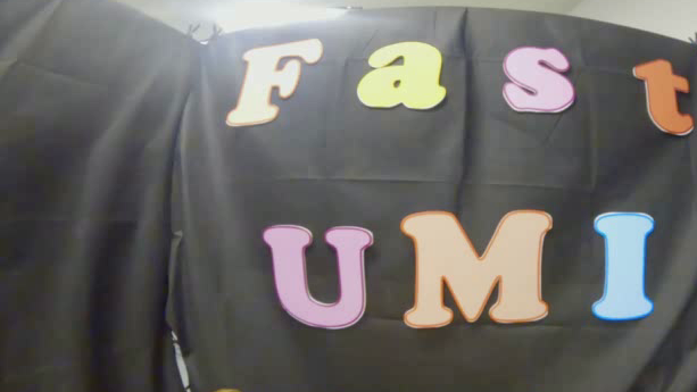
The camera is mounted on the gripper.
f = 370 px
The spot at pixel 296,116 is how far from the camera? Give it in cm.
103.3 centimeters

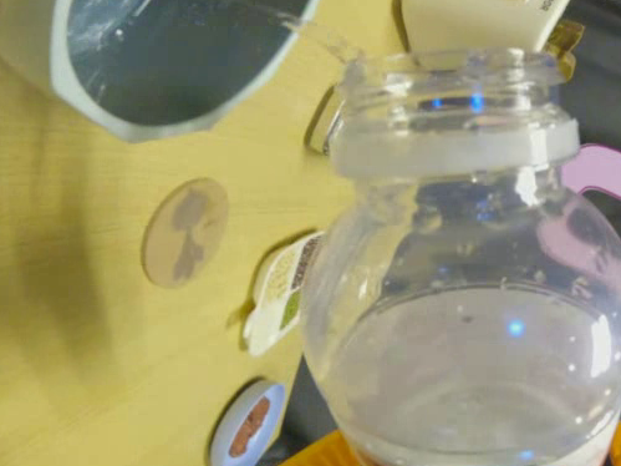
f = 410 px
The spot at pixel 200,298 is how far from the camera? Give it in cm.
35.5 centimeters

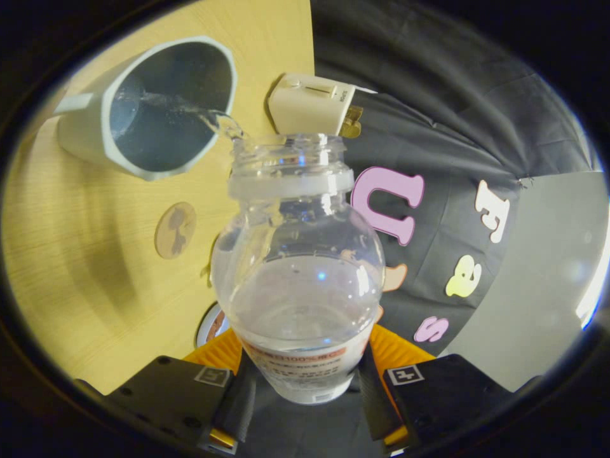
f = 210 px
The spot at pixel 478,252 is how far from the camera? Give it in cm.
80.4 centimeters

